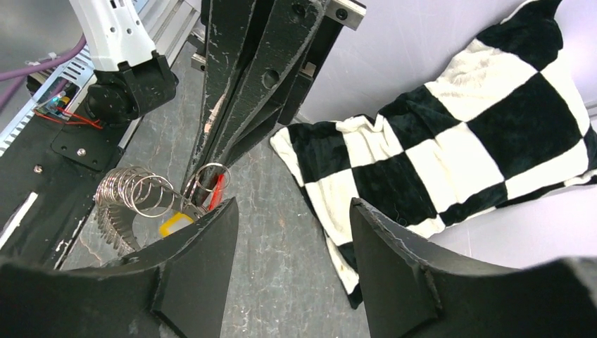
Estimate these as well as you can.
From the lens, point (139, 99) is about 38 centimetres away.
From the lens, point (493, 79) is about 56 centimetres away.
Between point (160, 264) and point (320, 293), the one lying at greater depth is point (320, 293).
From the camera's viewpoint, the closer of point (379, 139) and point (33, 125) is point (33, 125).
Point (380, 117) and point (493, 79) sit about 22 centimetres from each other.
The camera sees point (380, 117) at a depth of 66 centimetres.
